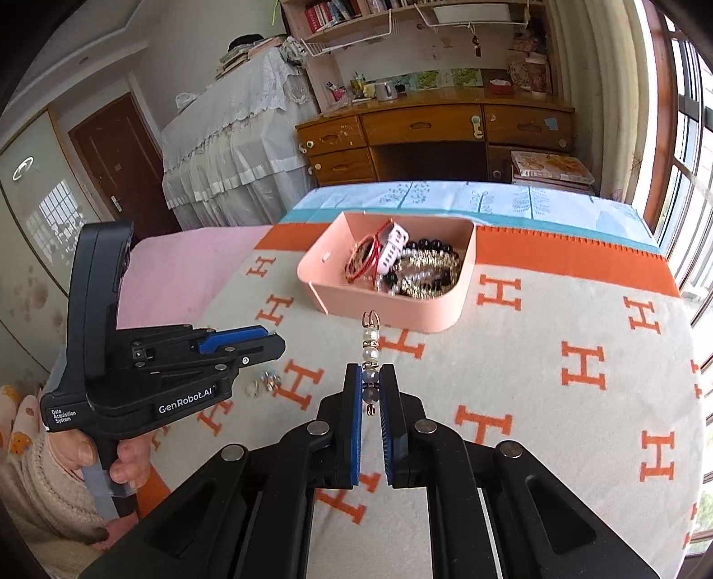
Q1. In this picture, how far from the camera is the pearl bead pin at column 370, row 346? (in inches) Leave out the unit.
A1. 5.3

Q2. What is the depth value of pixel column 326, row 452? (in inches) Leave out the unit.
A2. 2.7

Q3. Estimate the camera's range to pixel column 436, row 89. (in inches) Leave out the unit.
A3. 44.1

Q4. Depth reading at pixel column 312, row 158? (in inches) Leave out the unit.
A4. 48.9

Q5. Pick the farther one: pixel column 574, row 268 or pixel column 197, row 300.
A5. pixel column 197, row 300

